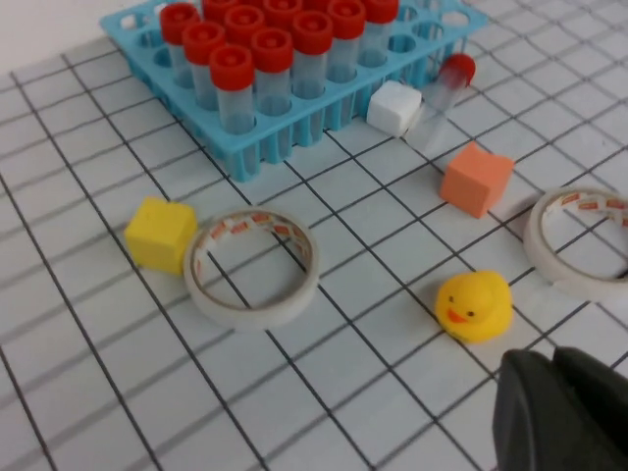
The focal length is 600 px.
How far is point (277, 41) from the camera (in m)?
0.431
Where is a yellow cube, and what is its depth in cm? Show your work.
Location: (160, 231)
Edges: (148, 267), (170, 202)
Apparent size = √((170 - 148)² + (267 - 202)²) = 69 px
True size ≈ 4.8 cm
Depth = focal length · true size / apparent size = 600 · 4.8 / 69 = 41.7 cm
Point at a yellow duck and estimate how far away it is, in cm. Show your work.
Location: (474, 301)
Edges: (435, 311), (511, 303)
Apparent size = √((511 - 435)² + (311 - 303)²) = 76 px
True size ≈ 5.0 cm
Depth = focal length · true size / apparent size = 600 · 5.0 / 76 = 39.5 cm
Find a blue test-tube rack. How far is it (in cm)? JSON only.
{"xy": [424, 38], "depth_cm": 55.1}
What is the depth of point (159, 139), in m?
0.521
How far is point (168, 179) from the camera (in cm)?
48.9
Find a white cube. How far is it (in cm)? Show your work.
Location: (395, 103)
Edges: (382, 129), (403, 85)
Apparent size = √((403 - 382)² + (129 - 85)²) = 49 px
True size ≈ 4.2 cm
Depth = focal length · true size / apparent size = 600 · 4.2 / 49 = 51.4 cm
